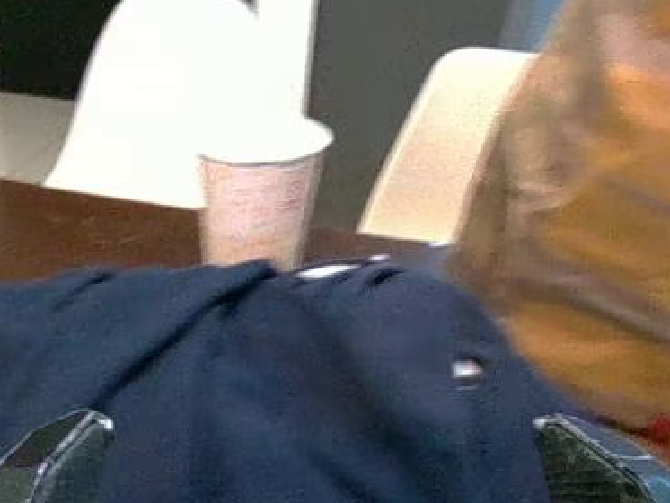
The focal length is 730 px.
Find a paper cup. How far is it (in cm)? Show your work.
Pixel: (261, 171)
Opposite edges: (205, 194), (313, 194)
Size in the image = 313 − 205 = 108 px
Actual size ≈ 6.7 cm
Depth = focal length × actual size ÷ size in the image = 730 × 6.7 ÷ 108 = 45.3 cm
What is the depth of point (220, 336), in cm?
22.7
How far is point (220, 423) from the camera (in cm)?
18.9
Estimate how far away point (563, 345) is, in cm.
25.8
